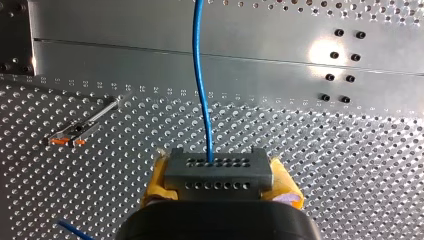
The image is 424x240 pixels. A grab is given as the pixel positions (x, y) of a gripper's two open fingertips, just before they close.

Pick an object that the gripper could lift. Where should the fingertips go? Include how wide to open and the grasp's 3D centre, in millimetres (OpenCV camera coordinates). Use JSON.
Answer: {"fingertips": [[49, 129], [102, 133]], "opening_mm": 55, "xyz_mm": [-144, 4, 318]}

